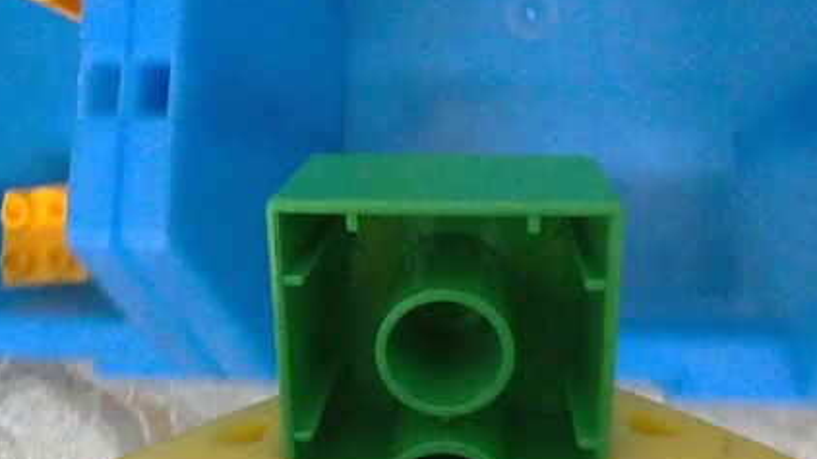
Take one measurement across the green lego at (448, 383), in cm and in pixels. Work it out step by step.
Real span: about 2.9 cm
Endpoints: (281, 383), (610, 383)
Apparent span = 610 - 281 = 329 px
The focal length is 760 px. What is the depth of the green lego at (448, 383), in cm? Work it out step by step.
Depth = focal length * real span / apparent span = 760 * 2.9 / 329 = 6.7 cm
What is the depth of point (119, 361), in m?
0.20
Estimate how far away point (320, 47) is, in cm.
23.1
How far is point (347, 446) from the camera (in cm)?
7.6
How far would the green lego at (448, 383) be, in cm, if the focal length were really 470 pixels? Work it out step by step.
Depth = focal length * real span / apparent span = 470 * 2.9 / 329 = 4.1 cm
